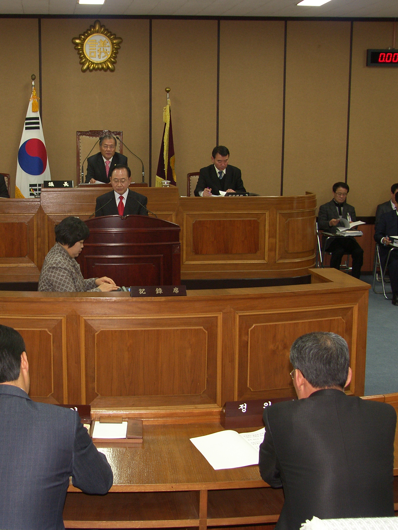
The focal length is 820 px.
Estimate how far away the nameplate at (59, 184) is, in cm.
821.5
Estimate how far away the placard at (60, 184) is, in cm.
821.5
